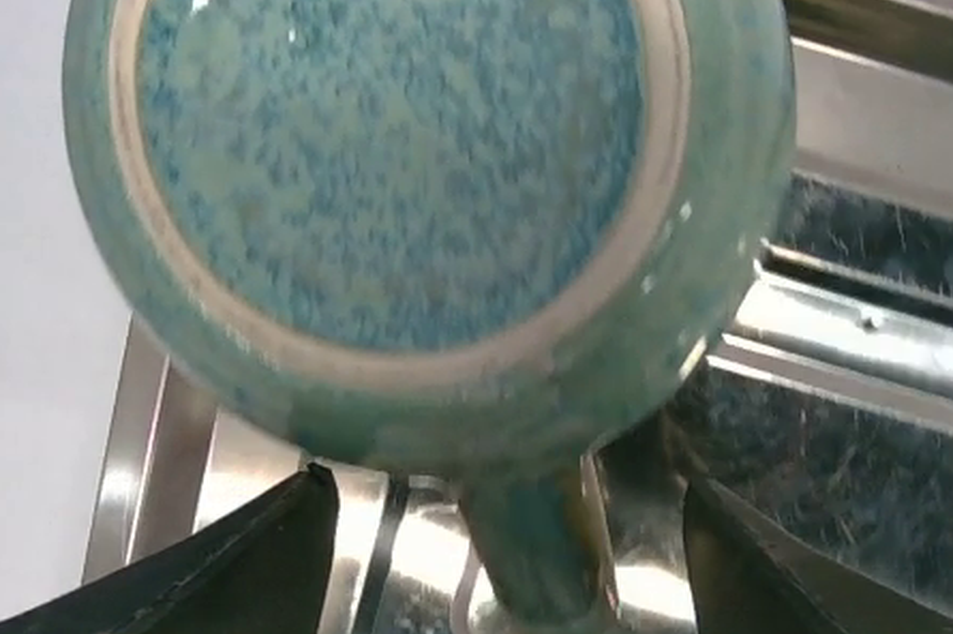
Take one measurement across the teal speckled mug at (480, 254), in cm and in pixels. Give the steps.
Physical size ≈ 8.8 cm
Edges: (101, 254), (757, 254)
Apparent size = 757 − 101 = 656 px
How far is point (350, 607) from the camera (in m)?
0.203
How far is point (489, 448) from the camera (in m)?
0.113
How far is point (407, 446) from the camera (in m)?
0.113
